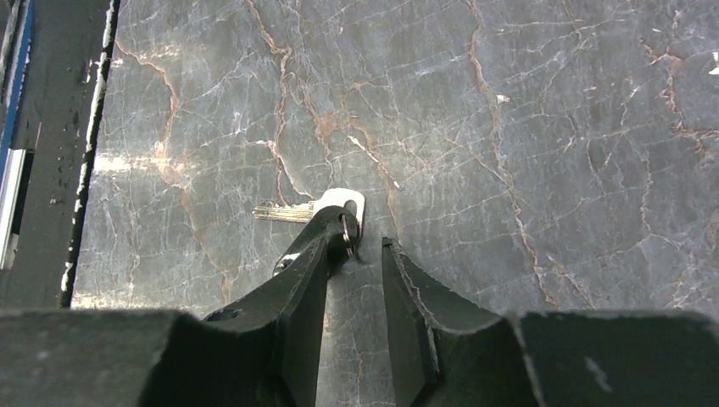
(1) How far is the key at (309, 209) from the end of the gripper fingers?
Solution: It's 2.9 cm.
